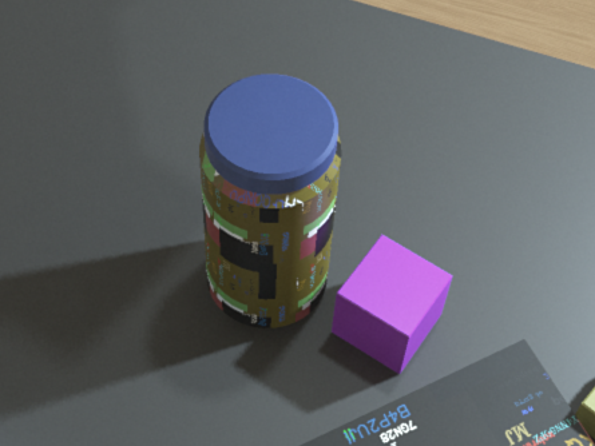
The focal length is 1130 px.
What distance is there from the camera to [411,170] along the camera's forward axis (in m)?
0.66

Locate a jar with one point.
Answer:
(269, 198)

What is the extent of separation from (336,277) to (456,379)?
3.56 inches

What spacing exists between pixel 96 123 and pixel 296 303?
17.9 cm

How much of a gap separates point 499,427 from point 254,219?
0.549 feet

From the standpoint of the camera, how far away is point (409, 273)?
573 mm

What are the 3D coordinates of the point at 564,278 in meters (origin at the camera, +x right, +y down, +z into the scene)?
(0.150, 0.031, 0.625)

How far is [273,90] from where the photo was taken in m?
0.51

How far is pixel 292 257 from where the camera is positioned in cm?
53.8

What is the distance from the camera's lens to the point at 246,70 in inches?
27.47

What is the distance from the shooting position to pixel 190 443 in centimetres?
56.7

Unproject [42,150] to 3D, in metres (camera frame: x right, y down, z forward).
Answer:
(-0.147, -0.042, 0.660)

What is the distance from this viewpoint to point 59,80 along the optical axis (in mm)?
688

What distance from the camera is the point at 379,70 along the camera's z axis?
702mm

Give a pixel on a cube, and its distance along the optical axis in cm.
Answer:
(389,303), 56.3 cm
